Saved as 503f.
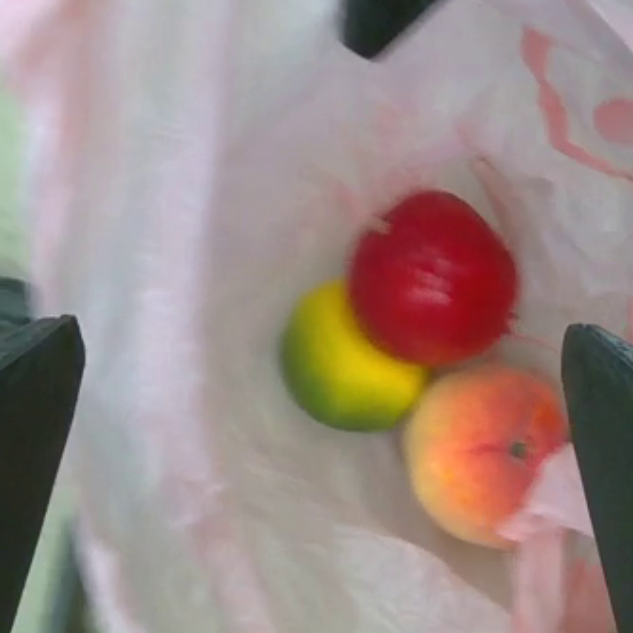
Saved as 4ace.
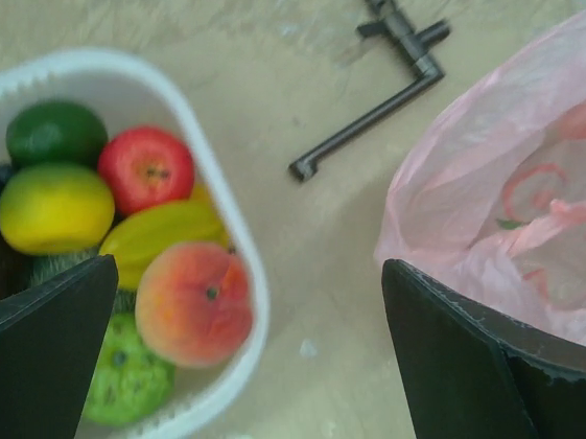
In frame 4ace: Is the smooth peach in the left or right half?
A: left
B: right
A
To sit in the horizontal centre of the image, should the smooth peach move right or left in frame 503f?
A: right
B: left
B
